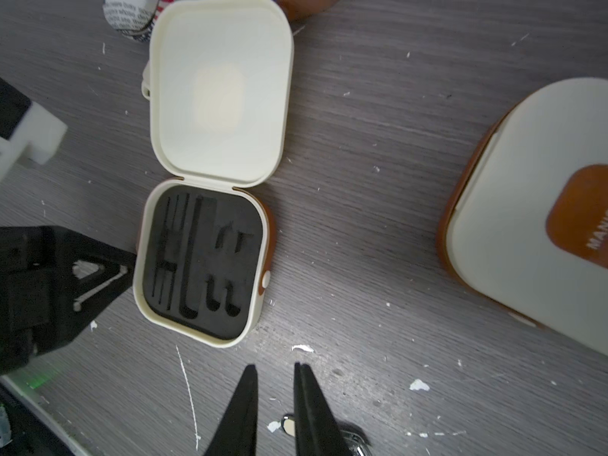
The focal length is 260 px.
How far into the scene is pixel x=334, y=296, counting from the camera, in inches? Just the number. 7.0
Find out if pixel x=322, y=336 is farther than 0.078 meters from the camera yes
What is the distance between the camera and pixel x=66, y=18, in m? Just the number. 0.243
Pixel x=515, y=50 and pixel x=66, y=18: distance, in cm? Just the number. 38.8
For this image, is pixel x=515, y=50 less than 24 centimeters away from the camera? yes
